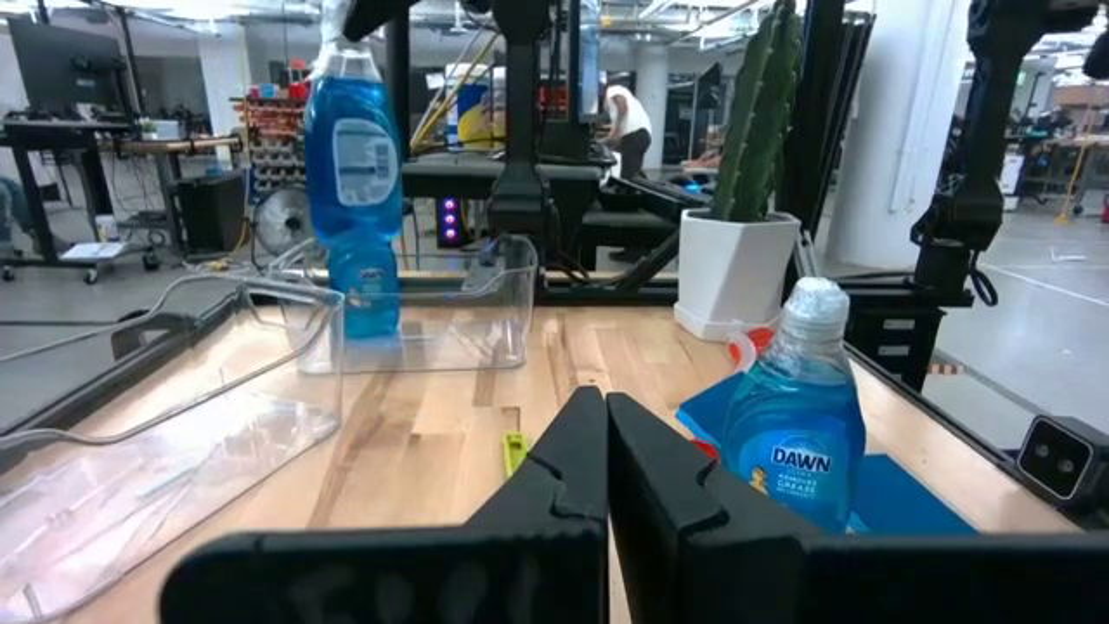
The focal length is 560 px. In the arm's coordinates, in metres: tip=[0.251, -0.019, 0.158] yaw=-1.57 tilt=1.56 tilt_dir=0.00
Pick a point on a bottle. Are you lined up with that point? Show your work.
Bottle: at (803, 392)
Spot straight below the gripper: below the picture
Error right in the picture ≈ 0.116 m
Error up in the picture ≈ 0.160 m
Picture right, in the arm's axes = (cos(yaw), sin(yaw)) = (cos(-1.57), sin(-1.57)) = (0.001, -1.000)
Picture up, in the arm's axes = (-sin(yaw), cos(yaw)) = (1.000, 0.001)
Move = error right × picture right + error up × picture up = 0.116 × (0.001, -1.000) + 0.160 × (1.000, 0.001) = (0.160, -0.116) m
New position = tip + move = (0.251, -0.019) + (0.160, -0.116) = (0.411, -0.135) m
Distance to move = √(0.160² + (-0.116)²) = 0.198 m
Lined up (within 0.02 m)? 0.198 ≥ 0.02, so no
